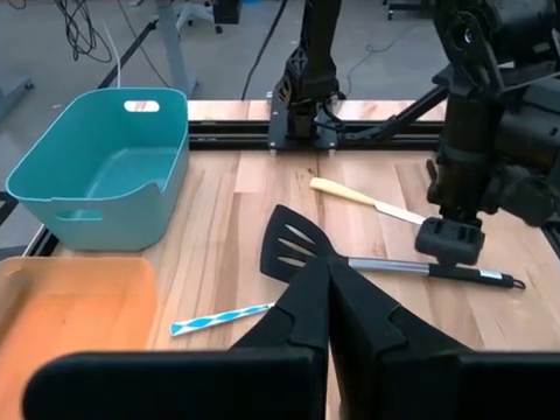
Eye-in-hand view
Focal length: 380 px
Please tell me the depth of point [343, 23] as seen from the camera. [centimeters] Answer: 342.9 centimeters
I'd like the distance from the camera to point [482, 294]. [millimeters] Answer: 475 millimeters
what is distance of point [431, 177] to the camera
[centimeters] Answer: 64.1 centimeters
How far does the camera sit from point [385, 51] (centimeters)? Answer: 298.8 centimeters
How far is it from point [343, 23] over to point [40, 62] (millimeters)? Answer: 2561 millimeters
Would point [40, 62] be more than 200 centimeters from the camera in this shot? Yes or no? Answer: yes
